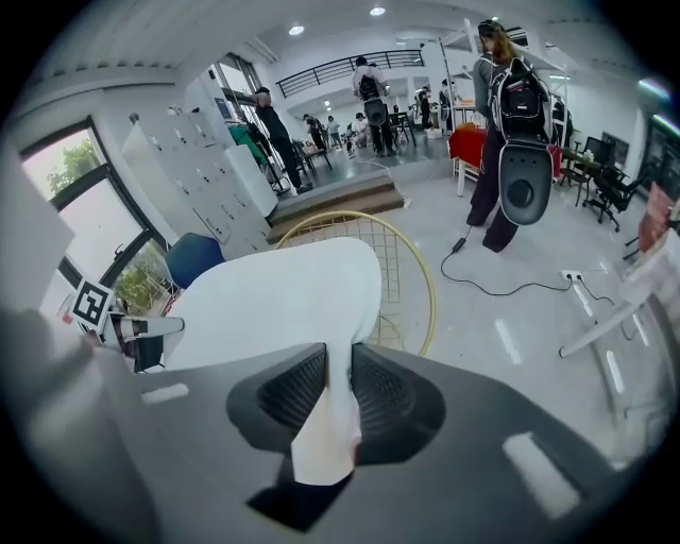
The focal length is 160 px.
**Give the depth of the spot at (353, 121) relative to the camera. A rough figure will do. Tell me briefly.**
It's roughly 3.4 metres from the lens.

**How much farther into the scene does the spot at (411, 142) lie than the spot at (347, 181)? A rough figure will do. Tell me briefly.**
The gap is 0.6 metres.

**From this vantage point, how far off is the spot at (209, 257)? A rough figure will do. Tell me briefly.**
Maybe 1.0 metres.

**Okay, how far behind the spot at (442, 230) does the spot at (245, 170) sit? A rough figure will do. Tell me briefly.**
The spot at (245, 170) sits 0.4 metres further back.

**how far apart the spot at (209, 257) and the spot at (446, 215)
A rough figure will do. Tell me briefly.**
Roughly 2.1 metres in a straight line.

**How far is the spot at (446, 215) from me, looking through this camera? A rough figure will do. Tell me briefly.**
It's about 1.4 metres away.

